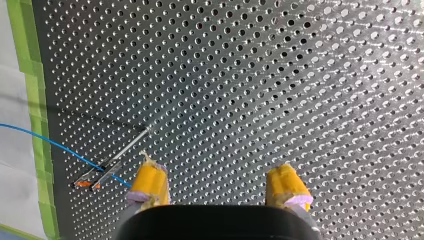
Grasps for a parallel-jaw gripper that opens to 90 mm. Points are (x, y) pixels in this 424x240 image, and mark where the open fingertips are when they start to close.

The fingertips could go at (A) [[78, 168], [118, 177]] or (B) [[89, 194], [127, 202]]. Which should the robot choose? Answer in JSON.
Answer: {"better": "A", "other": "misses"}

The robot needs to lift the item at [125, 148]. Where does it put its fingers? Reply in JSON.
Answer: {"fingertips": [[73, 168], [124, 179]]}

